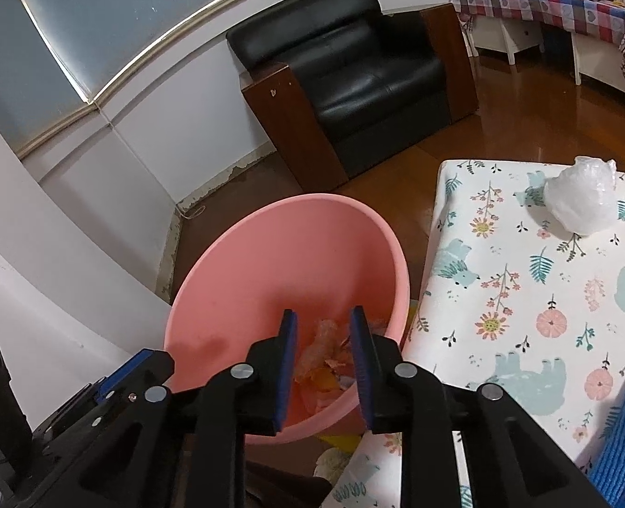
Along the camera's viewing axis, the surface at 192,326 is 267 millimeters out.
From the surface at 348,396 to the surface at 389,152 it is 1095 millimeters.
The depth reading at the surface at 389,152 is 1080 millimeters.
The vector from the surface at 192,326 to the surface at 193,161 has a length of 1637 millimeters.
